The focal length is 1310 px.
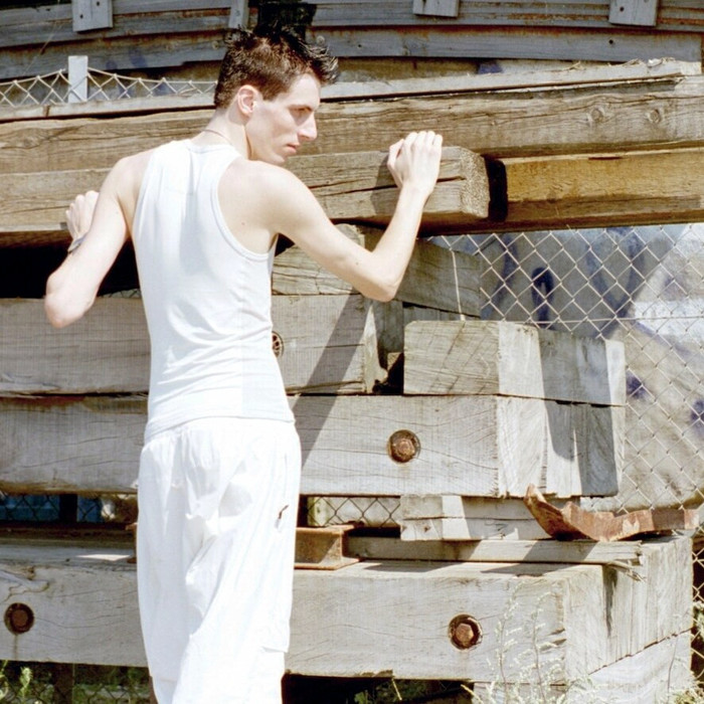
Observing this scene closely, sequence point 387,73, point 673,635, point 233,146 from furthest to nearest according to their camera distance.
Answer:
point 387,73, point 673,635, point 233,146

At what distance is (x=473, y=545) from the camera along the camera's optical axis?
4043 millimetres

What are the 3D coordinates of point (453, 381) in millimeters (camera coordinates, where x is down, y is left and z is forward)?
(86, -291, 3766)

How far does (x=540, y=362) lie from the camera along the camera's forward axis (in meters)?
4.05

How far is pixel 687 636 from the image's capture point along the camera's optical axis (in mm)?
4852

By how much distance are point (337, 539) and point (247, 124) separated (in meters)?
1.36

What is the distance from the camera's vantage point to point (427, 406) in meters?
3.78

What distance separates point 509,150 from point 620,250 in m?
3.30

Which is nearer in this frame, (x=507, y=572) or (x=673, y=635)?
(x=507, y=572)

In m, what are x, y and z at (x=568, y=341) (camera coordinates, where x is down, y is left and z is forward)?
(-0.03, -0.71, 4.29)

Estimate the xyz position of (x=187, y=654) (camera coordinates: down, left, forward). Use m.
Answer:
(0.69, 0.38, 2.99)

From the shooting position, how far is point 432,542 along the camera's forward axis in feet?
13.6

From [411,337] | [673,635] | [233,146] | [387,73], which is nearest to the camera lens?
[233,146]

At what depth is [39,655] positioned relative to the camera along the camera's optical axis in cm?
404

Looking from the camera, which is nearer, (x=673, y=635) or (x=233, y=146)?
(x=233, y=146)

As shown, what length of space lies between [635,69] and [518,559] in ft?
4.92

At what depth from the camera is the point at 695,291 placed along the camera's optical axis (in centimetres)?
680

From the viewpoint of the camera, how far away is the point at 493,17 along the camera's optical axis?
27.7 ft

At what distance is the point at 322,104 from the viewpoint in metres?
3.99

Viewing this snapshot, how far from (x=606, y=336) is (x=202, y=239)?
4.29 metres

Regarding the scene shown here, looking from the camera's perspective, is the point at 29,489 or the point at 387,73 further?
the point at 387,73

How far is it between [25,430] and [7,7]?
21.4ft

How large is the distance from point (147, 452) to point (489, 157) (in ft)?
4.79
